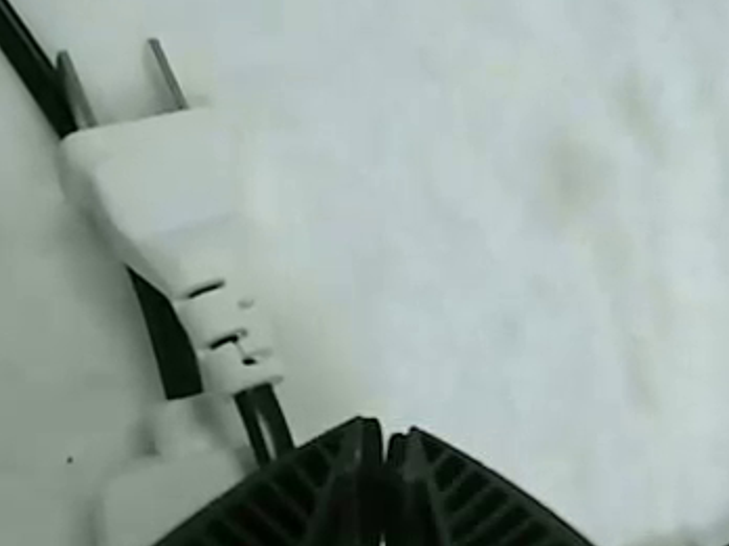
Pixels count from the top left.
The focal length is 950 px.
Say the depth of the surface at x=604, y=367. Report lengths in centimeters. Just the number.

15.2

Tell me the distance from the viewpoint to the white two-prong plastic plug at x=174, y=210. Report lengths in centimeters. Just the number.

13.9

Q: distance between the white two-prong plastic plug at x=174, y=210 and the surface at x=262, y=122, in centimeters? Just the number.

2.2

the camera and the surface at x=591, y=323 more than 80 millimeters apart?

yes

